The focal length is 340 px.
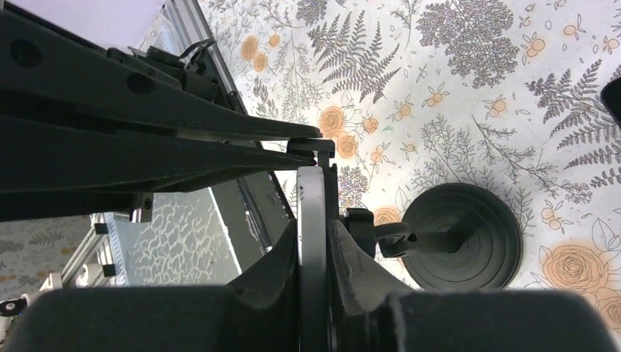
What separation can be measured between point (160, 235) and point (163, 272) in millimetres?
69

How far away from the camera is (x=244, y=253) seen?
510 mm

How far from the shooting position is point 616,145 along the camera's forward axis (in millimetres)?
259

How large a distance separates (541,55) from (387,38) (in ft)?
0.526

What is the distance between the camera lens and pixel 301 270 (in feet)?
0.305

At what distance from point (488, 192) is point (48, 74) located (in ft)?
1.049

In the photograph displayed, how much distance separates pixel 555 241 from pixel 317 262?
27.8 cm

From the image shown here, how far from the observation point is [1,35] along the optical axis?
0.314 ft

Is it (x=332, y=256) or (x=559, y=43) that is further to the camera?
(x=559, y=43)

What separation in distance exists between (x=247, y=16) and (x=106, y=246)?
0.620 metres

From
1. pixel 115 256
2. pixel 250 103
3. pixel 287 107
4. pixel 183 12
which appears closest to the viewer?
pixel 287 107

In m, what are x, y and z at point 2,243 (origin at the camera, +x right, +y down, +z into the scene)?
(-1.587, 0.349, 1.805)

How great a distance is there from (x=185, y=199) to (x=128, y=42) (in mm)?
417

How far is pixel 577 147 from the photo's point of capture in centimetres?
27.4

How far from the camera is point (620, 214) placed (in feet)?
0.831

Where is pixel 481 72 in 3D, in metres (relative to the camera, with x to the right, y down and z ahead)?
(0.166, -0.100, 0.328)

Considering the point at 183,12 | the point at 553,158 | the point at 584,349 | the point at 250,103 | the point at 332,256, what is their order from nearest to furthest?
the point at 584,349, the point at 332,256, the point at 553,158, the point at 250,103, the point at 183,12

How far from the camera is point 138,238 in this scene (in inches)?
28.39

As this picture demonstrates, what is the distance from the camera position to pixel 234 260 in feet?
1.715

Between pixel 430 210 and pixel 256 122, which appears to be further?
pixel 430 210

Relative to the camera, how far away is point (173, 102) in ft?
0.437

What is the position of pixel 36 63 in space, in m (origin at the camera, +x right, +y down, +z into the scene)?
(-0.080, -0.033, 0.103)

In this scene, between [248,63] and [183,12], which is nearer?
[248,63]
